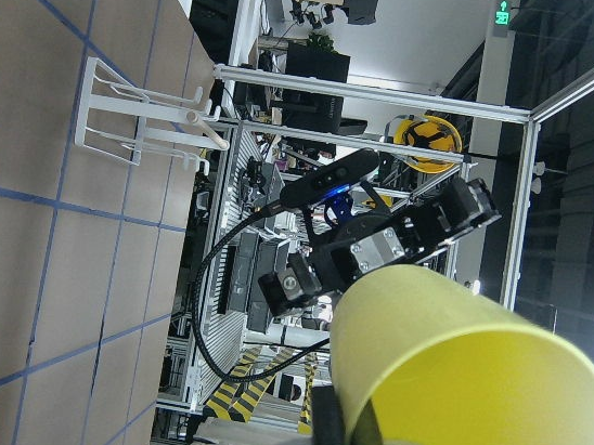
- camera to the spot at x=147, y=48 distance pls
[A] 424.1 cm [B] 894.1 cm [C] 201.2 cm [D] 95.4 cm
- D
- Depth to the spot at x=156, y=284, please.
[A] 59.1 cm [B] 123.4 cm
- B
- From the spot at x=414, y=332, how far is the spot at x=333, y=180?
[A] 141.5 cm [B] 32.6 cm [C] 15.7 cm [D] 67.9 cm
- B
